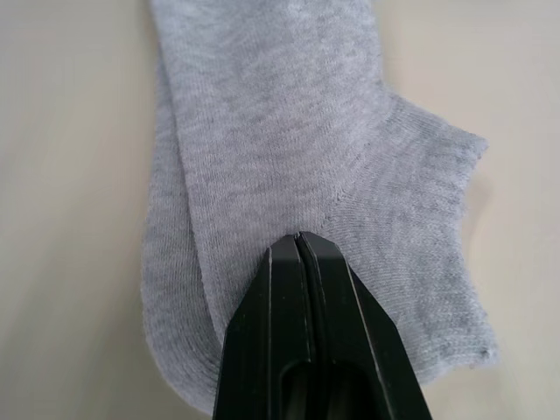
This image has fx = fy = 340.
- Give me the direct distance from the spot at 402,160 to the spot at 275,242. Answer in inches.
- 2.0 in
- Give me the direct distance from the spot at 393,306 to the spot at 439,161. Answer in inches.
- 1.9 in
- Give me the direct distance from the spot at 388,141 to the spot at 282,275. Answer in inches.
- 2.5 in
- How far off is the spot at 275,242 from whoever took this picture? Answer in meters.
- 0.084 m
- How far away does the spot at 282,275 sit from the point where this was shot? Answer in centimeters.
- 7.0 cm
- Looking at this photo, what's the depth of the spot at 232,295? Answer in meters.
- 0.085 m
